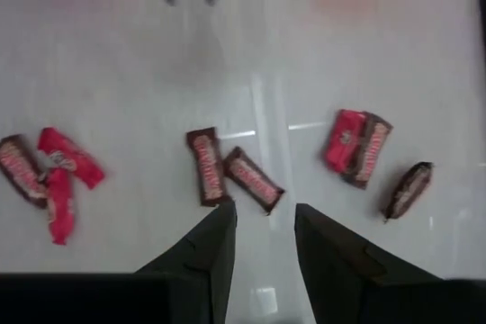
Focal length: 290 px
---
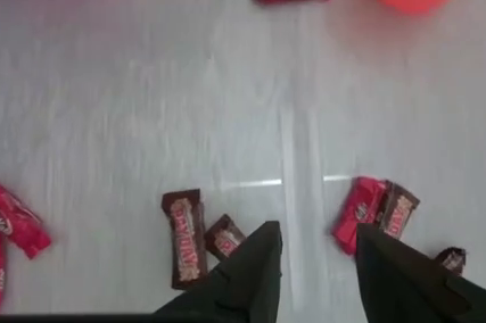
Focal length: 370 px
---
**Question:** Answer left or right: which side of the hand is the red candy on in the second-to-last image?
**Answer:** left

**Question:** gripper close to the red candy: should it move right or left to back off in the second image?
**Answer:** right

